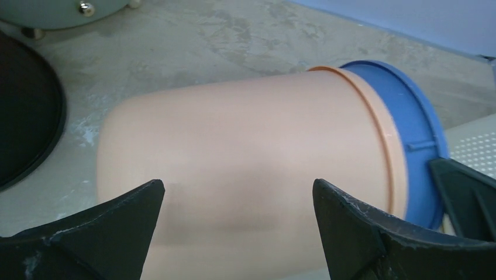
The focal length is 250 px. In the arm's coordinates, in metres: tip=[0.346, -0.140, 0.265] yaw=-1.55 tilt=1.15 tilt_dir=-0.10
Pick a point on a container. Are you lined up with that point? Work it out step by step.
Container: at (231, 181)
Going straight down, the gripper lands at: (231, 187)
Error right in the image ≈ 0.000 m
Error up in the image ≈ 0.004 m
Image right, in the arm's axes = (cos(yaw), sin(yaw)) = (cos(-1.55), sin(-1.55)) = (0.021, -1.000)
Image up, in the arm's axes = (-sin(yaw), cos(yaw)) = (1.000, 0.021)
Move = error right × image right + error up × image up = 0.000 × (0.021, -1.000) + 0.004 × (1.000, 0.021) = (0.004, 0.000) m
Goal = tip + move = (0.346, -0.140) + (0.004, 0.000) = (0.350, -0.140) m
Distance to move = √(0.004² + 0.000²) = 0.004 m
Lined up (within 0.02 m)? 0.004 < 0.02, so yes
